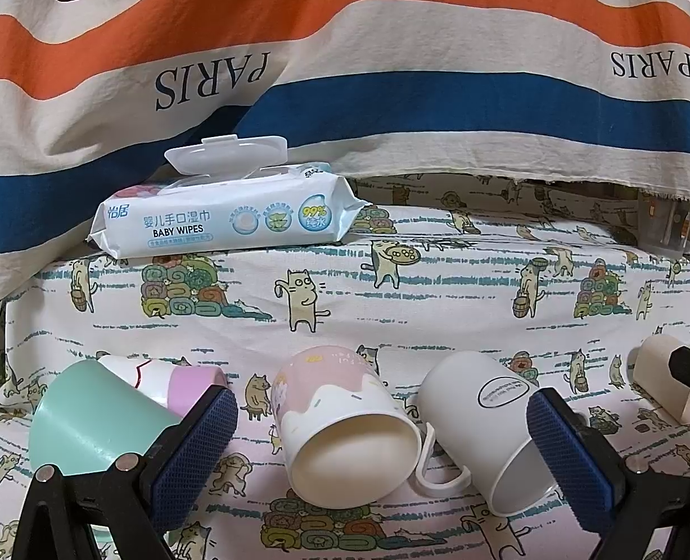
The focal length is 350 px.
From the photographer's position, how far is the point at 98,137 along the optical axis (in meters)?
0.20

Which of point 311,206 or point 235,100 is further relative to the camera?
point 235,100

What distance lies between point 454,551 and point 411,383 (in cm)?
16.2

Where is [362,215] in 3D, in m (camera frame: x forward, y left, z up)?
(0.355, -0.018, 0.067)

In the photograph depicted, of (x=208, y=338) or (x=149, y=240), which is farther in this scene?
(x=208, y=338)

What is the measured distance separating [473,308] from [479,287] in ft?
0.06

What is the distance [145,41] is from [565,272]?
407mm

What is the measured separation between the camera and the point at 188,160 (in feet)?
0.85

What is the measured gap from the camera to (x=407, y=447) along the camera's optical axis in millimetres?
196

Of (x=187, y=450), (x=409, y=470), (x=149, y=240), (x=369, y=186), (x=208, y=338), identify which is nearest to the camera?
(x=187, y=450)

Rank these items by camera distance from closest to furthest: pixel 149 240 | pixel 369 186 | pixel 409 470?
1. pixel 409 470
2. pixel 149 240
3. pixel 369 186

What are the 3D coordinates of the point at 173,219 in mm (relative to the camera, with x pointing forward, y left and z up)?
(224, 124, 44)

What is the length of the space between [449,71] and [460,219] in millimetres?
162

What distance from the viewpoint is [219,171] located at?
272mm

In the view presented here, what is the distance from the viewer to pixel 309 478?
0.19m

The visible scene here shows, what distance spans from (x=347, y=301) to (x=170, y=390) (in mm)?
152

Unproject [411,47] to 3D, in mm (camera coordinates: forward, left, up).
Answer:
(268, -57, 220)

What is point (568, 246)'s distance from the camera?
11.50 inches

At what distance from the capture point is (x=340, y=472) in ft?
0.69

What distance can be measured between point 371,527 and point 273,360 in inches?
6.05

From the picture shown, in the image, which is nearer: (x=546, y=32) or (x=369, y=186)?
(x=546, y=32)

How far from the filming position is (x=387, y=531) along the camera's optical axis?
0.17m

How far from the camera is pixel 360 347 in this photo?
0.28 metres
